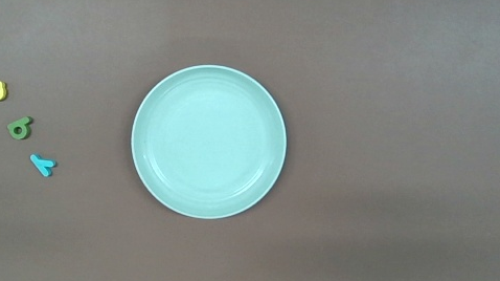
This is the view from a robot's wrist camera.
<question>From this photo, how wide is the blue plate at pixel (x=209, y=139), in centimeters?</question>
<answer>about 19.8 cm</answer>
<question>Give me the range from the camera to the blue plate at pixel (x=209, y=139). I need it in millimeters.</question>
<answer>about 538 mm</answer>
